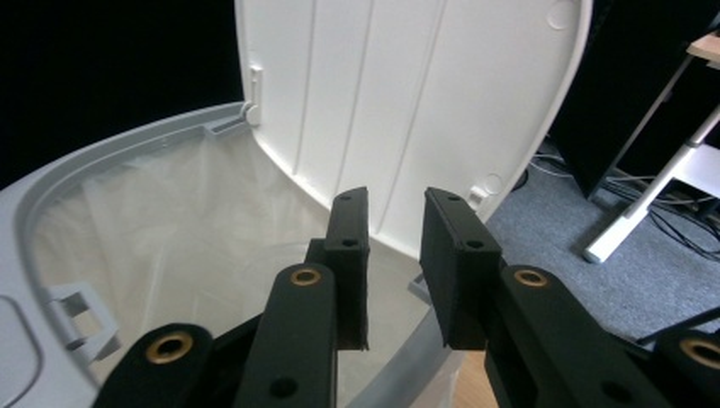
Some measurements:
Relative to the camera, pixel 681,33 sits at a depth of 109.5 cm.
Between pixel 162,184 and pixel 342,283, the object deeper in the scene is pixel 162,184.
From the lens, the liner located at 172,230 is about 23.6 cm away.
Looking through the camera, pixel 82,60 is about 77.2 cm away.
